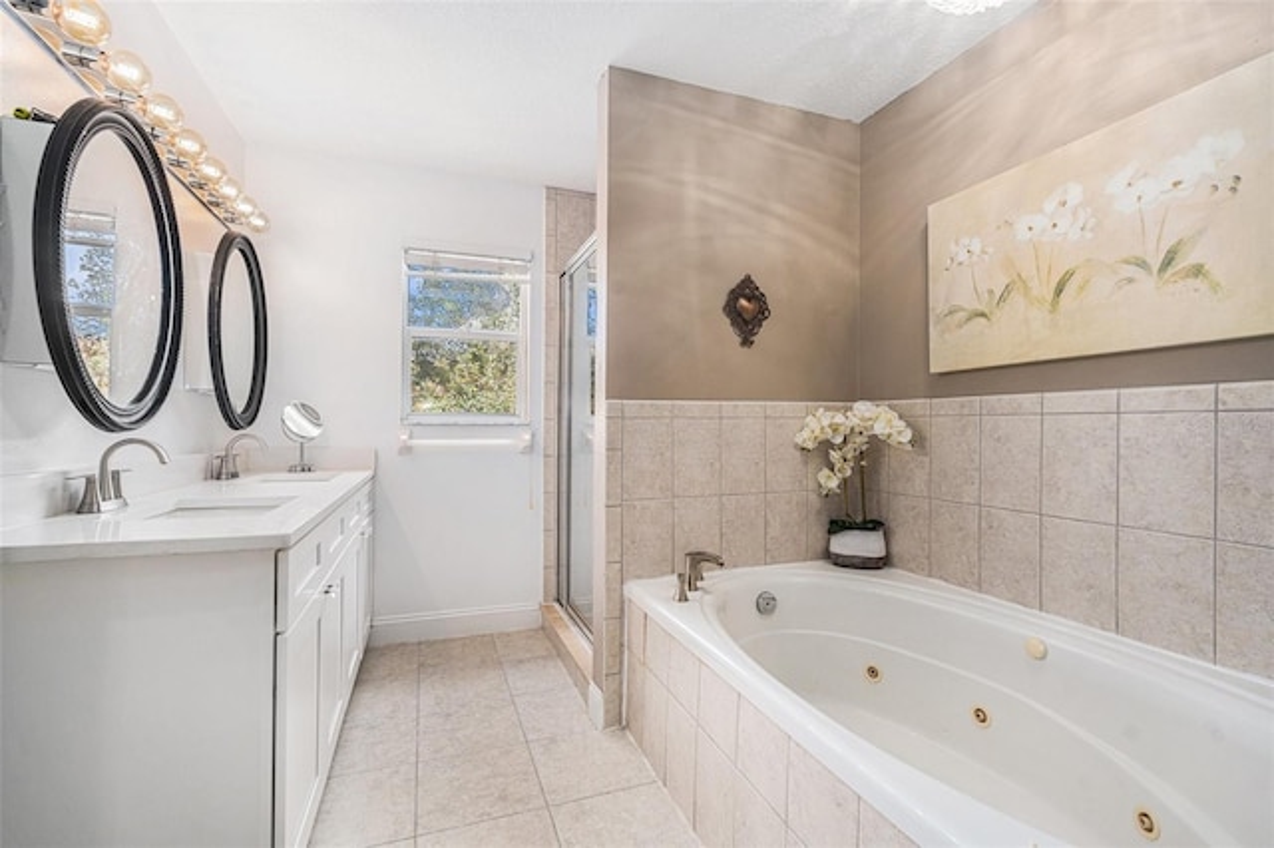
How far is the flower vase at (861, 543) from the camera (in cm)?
209.0
